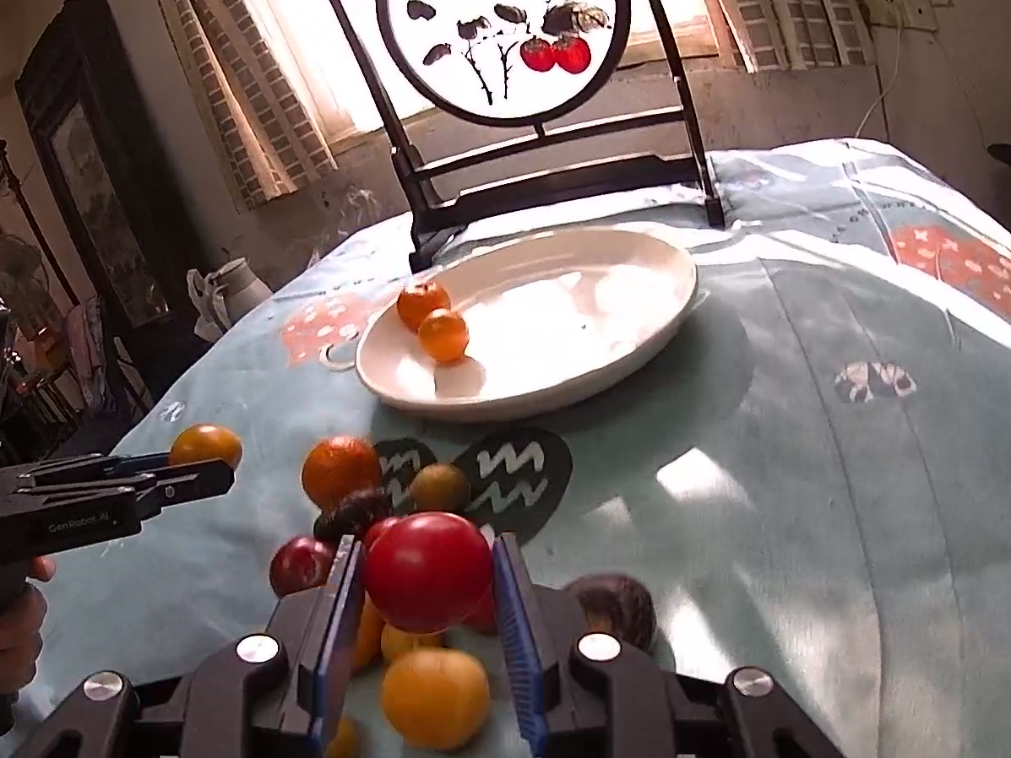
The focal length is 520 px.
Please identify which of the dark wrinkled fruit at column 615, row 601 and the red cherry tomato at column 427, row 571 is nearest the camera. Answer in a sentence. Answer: Between the dark wrinkled fruit at column 615, row 601 and the red cherry tomato at column 427, row 571, the lens is nearest to the red cherry tomato.
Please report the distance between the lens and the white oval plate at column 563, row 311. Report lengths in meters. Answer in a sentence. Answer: Looking through the camera, the white oval plate at column 563, row 311 is about 0.379 m away.
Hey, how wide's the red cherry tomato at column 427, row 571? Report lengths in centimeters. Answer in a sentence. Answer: Measured across, the red cherry tomato at column 427, row 571 comes to 3.0 cm.
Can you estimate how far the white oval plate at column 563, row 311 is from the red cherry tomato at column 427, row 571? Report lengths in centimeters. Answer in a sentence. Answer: The direct distance between the red cherry tomato at column 427, row 571 and the white oval plate at column 563, row 311 works out to 30.9 cm.
